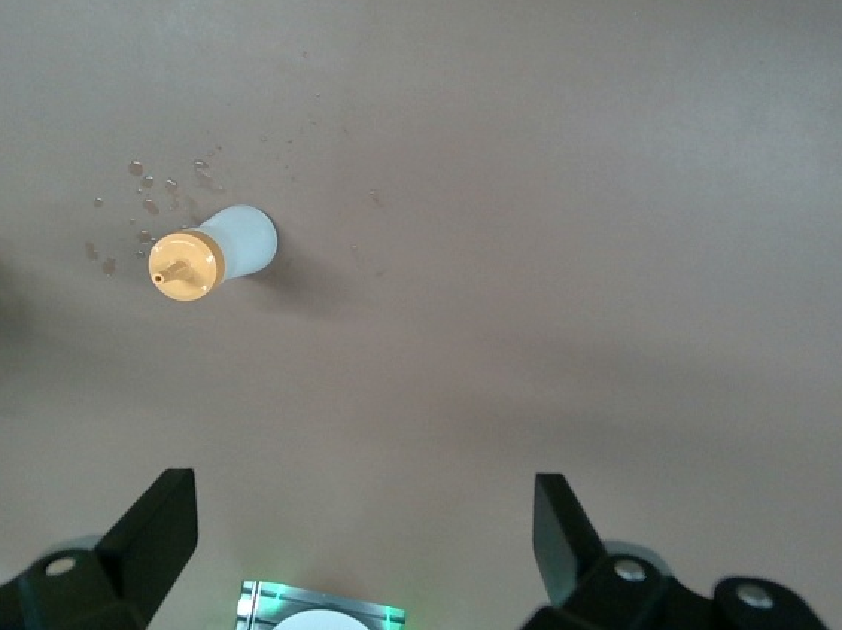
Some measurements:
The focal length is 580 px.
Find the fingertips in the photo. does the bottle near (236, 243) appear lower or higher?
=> higher
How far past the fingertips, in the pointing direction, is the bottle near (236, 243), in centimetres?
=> 33.3
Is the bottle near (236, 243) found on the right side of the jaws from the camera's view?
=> no
